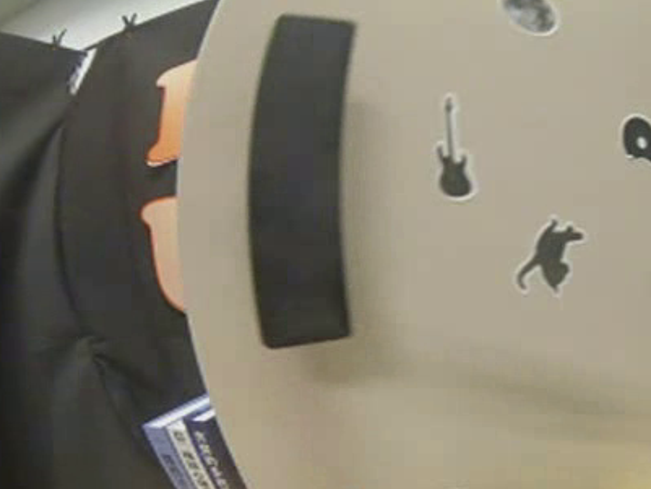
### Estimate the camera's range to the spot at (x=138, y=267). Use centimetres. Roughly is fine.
Around 111 cm

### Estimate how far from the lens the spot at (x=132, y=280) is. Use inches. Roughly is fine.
Around 44 in

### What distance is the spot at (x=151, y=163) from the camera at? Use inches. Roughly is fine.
Around 43 in

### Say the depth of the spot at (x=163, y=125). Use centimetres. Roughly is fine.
Around 109 cm

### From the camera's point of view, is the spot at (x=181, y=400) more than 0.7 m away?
Yes

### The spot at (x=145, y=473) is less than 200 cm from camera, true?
Yes

